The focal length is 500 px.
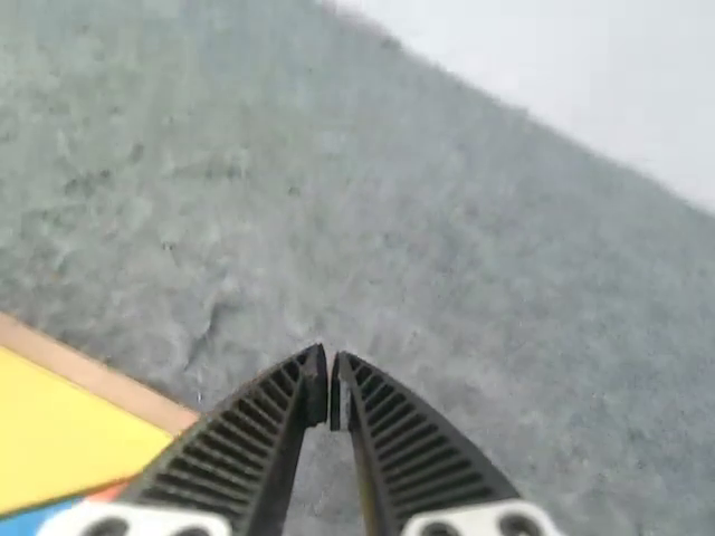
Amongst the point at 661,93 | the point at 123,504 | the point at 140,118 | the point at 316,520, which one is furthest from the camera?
the point at 661,93

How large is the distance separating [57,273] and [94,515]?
148 millimetres

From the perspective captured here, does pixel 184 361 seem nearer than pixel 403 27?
Yes

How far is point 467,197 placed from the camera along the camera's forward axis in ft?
0.929

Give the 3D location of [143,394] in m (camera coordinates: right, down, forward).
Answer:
(-0.076, 0.043, 0.172)

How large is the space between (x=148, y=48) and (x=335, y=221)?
16.1cm

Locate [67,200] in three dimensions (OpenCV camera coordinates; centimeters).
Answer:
(-12.8, -2.9, 21.5)

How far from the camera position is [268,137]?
0.893 feet

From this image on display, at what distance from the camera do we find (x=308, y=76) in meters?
0.318

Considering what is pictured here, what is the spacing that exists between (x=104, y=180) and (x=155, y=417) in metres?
0.117

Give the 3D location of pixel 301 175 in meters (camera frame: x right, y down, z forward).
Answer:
(-0.034, -0.048, 0.260)

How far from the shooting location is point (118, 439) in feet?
0.534

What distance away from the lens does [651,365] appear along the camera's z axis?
24.4cm

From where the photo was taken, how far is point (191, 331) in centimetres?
19.2

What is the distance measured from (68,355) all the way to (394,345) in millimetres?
120

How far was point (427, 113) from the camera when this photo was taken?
0.326m

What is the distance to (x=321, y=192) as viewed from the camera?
0.255m

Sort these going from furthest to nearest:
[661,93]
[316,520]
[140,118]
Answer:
[661,93]
[140,118]
[316,520]

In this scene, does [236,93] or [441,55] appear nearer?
[236,93]

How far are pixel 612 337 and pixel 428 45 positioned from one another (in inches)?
11.03

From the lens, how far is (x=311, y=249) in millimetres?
230
